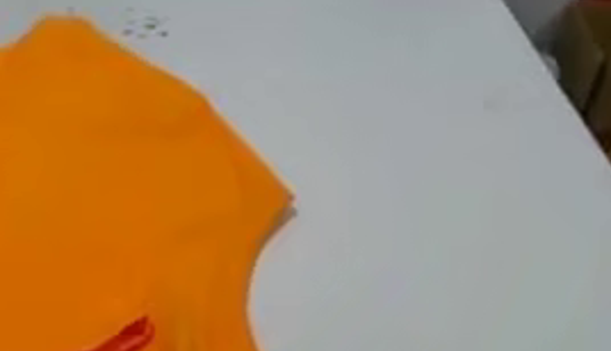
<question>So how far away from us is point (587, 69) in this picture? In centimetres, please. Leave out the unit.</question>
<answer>183.7</answer>
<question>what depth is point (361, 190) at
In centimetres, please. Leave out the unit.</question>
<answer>40.9</answer>
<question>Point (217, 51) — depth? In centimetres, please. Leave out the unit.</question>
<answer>54.5</answer>
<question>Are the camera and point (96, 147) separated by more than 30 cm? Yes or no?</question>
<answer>Yes</answer>
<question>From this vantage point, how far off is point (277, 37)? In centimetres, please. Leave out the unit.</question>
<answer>57.5</answer>
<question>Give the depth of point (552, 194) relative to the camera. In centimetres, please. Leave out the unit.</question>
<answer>41.8</answer>
